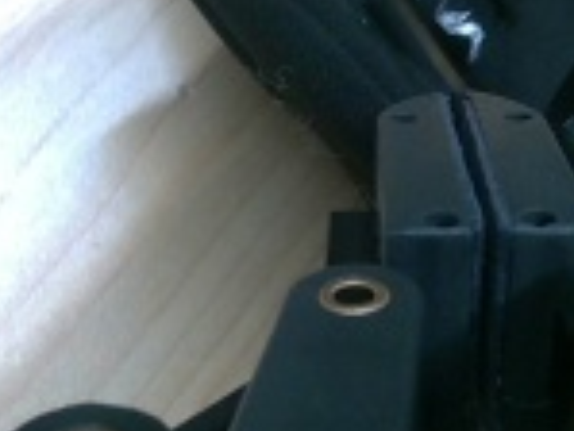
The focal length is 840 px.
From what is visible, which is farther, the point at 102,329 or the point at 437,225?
the point at 102,329

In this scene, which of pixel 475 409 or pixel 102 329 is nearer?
pixel 475 409

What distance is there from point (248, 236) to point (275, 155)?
0.82 inches

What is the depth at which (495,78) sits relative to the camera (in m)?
0.201

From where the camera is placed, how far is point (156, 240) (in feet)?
0.552

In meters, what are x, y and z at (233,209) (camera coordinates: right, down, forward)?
(-0.010, -0.001, 0.175)

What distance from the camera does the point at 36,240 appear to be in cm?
16.3

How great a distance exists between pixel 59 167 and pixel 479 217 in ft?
0.347

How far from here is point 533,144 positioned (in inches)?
4.10

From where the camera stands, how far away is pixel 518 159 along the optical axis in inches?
3.89

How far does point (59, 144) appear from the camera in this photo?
0.569 feet

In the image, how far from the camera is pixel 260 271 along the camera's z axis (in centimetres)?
17.0

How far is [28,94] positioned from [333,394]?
5.11 inches

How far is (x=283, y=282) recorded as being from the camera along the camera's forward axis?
170 mm

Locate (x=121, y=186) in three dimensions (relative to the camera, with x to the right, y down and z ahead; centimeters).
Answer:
(-3.2, -0.6, 17.2)

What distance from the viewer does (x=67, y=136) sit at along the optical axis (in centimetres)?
17.5

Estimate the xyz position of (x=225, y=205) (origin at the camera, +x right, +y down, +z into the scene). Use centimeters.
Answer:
(-1.2, -0.2, 17.5)

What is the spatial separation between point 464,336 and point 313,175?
0.328 feet
